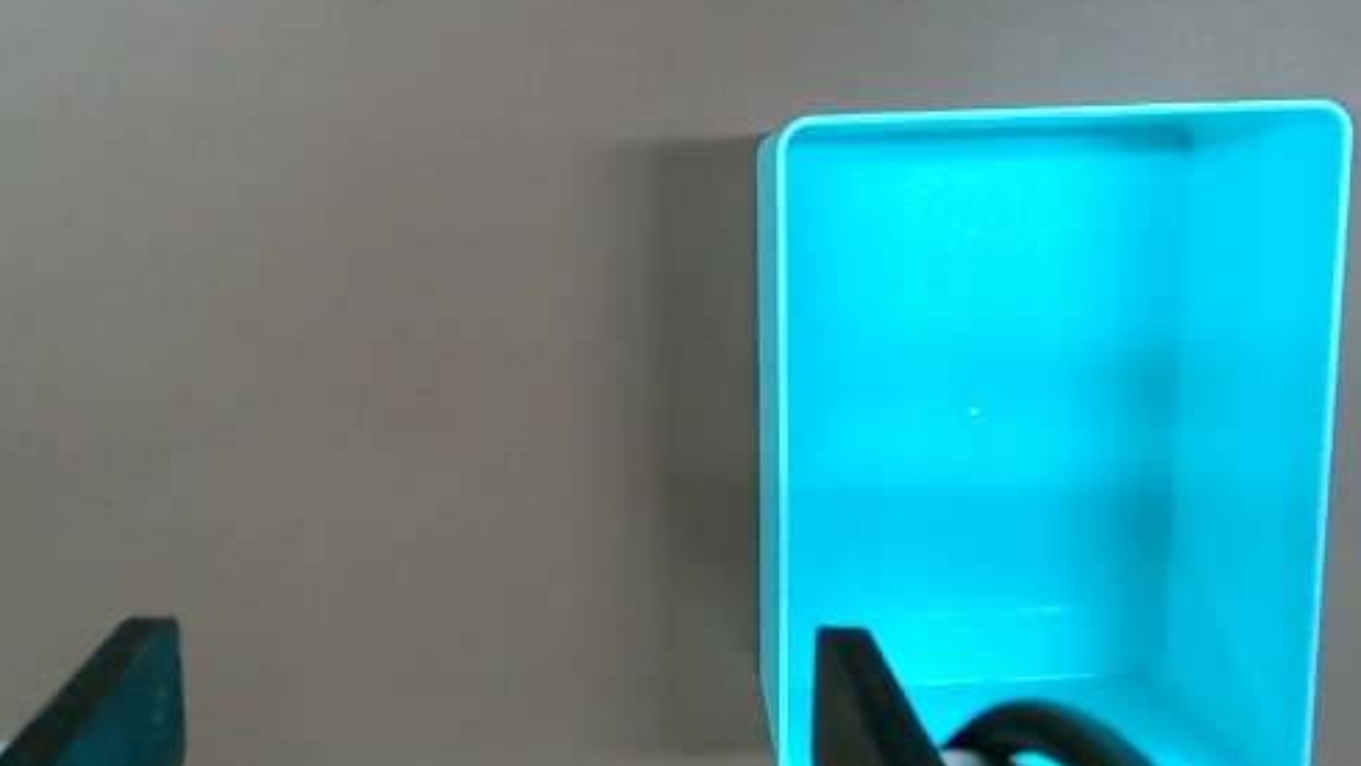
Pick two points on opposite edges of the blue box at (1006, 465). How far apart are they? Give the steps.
Real size ≈ 24.3 cm
Edges: (763, 465), (1328, 465)
Size in the image = 1328 - 763 = 565 px
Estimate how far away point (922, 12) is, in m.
0.532
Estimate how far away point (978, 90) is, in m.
0.537
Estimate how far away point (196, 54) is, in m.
0.531
